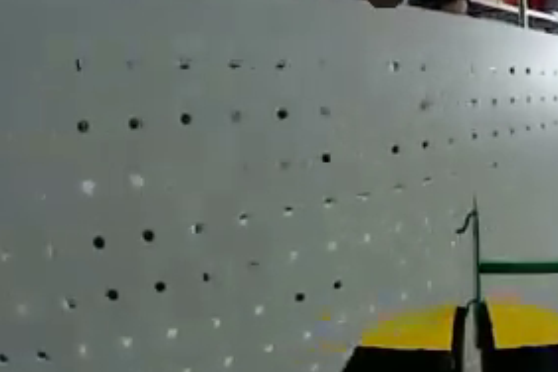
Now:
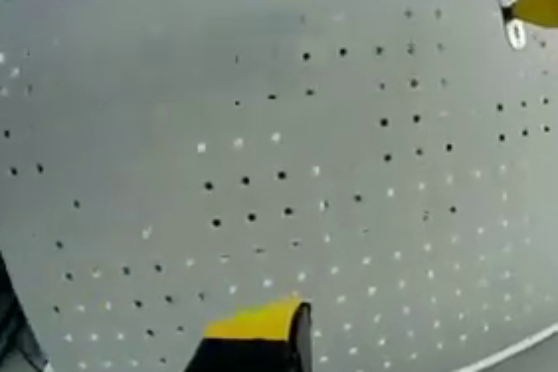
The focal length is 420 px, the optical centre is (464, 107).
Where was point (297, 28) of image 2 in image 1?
[178, 83]
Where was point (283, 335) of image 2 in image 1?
on the gripper
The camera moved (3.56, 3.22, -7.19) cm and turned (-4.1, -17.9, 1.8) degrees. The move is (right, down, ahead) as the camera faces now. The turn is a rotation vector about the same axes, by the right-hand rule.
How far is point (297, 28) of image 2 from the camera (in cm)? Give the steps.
In image 1: (178, 83)
Lens distortion: too large to triangulate
Depth ≈ 25.8 cm
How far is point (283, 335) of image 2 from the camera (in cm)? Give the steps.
In image 1: it moves with the camera, so can't triangulate
Depth ≈ 8.0 cm
